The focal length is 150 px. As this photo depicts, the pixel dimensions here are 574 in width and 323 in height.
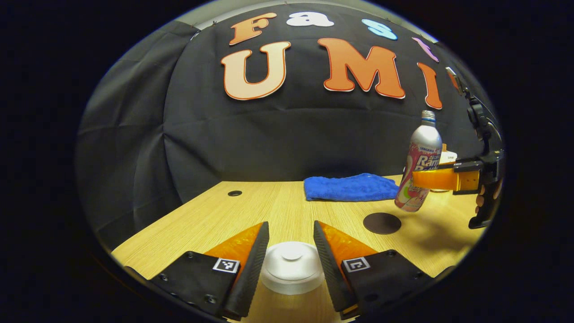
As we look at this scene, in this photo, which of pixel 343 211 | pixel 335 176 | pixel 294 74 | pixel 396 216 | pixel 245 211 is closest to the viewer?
pixel 396 216

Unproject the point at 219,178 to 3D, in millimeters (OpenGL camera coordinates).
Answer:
(-335, -73, -660)

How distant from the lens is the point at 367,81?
38.9 cm

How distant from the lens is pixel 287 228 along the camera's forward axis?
0.979 ft

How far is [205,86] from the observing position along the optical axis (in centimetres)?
49.2

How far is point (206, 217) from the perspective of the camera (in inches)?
13.14

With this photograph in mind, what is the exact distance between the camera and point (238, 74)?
1.570ft

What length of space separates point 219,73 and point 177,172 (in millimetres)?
585

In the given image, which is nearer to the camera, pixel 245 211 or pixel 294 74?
pixel 245 211

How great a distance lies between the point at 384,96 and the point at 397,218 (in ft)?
1.611

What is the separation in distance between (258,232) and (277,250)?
0.072 metres

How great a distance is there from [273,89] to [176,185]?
71.0 centimetres

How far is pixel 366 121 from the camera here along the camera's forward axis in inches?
18.56

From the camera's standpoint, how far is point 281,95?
0.493 m

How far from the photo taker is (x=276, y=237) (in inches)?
10.53

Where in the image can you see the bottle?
[418,168]

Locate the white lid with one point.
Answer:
(292, 265)

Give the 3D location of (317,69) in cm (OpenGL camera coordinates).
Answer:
(11.7, 41.5, -42.2)

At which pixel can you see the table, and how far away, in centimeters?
(215, 215), 35.1 centimeters

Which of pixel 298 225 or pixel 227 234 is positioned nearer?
pixel 227 234

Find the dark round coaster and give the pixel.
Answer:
(382, 223)
